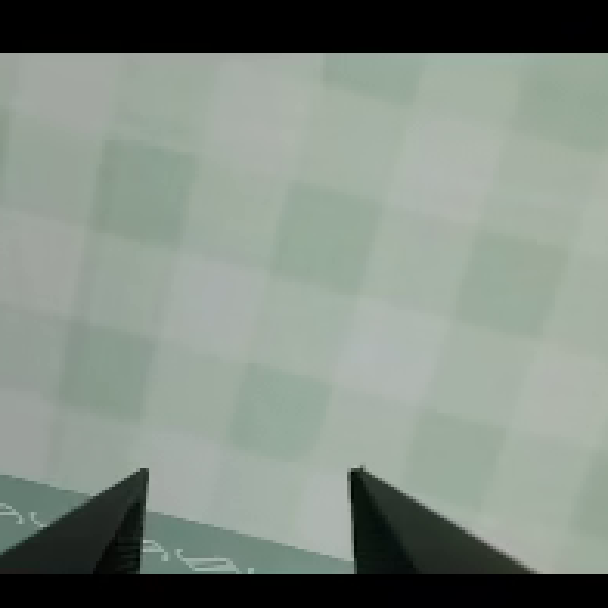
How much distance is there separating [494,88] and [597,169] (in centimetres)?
5.4

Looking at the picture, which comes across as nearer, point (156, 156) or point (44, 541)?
point (44, 541)

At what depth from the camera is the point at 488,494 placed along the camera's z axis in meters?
0.332

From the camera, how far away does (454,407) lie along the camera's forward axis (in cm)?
32.4

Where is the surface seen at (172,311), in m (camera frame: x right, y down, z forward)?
(-0.058, 0.003, 0.312)

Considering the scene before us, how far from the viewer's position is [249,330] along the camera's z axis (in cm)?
31.5

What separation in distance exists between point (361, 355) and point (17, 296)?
0.156 m

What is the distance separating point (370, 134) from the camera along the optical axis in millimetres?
304

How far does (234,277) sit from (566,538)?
196mm

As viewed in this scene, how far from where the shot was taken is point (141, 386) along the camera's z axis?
0.317 metres

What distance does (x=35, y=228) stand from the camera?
0.996 ft

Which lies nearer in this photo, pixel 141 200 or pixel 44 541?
pixel 44 541

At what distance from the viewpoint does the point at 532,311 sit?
1.045 ft

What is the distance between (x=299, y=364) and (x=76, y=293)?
10.4 centimetres

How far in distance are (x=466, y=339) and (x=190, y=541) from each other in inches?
6.26

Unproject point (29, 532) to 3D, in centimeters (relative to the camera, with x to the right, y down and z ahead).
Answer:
(-13.1, 10.9, 32.6)

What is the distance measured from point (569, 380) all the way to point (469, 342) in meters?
0.047

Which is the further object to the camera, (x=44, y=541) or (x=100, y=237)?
(x=100, y=237)

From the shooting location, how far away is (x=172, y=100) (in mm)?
298

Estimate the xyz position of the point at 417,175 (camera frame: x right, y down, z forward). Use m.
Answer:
(0.047, -0.054, 0.307)

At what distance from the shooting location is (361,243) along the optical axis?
311 millimetres
